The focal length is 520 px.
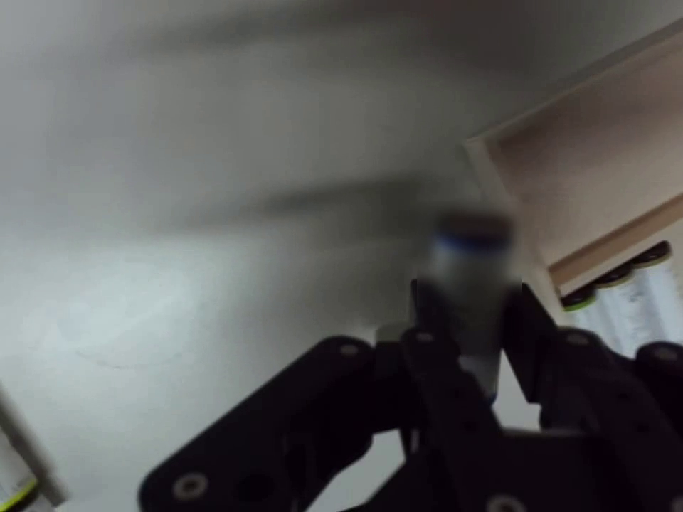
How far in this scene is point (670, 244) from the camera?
0.281m

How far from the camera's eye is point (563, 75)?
0.880 ft

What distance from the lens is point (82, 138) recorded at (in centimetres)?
24.1

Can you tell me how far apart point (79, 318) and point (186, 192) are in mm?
76

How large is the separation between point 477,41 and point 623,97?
87 mm

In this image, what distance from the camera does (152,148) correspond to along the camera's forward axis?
9.66 inches

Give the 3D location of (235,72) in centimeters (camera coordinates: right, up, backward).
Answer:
(-4.9, 8.5, -24.6)

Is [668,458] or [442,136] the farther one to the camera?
[442,136]

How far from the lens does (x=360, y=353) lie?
0.118 m

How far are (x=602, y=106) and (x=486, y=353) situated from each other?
0.595ft

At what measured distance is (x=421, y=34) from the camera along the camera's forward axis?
255mm

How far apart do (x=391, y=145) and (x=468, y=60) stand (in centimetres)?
5.8

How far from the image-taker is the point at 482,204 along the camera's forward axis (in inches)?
10.70

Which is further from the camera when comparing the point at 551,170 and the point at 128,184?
the point at 551,170

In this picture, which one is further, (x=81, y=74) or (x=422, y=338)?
(x=81, y=74)

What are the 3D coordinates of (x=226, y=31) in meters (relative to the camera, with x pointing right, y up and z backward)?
(-0.052, 0.102, -0.243)

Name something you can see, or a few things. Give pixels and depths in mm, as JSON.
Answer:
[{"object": "bottle", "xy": [474, 284], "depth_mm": 157}]

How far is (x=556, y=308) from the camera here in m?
0.269
